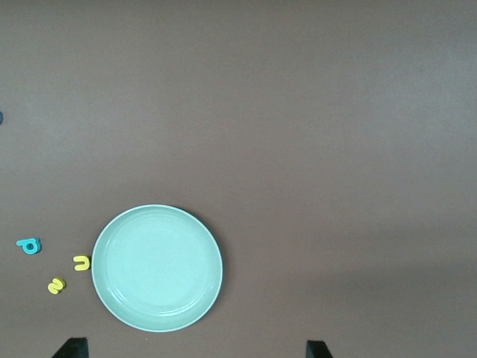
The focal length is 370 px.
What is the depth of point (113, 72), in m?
0.535
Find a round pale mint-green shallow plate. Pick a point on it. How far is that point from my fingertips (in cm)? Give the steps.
Where the fingertips would meet: at (200, 348), depth ≈ 16.4 cm
Round pale mint-green shallow plate: at (157, 261), depth ≈ 57.3 cm
Forward = object depth − fingertip depth = 57.3 − 16.4 = 40.9 cm
Right of the fingertips ≈ -9.3 cm
Down from the fingertips ≈ 1.3 cm
Distance = √(forward² + right² + down²) = √(40.9² + (-9.3)² + 1.3²) = 42.0 cm
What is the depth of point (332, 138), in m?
0.544
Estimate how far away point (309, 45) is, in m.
0.524
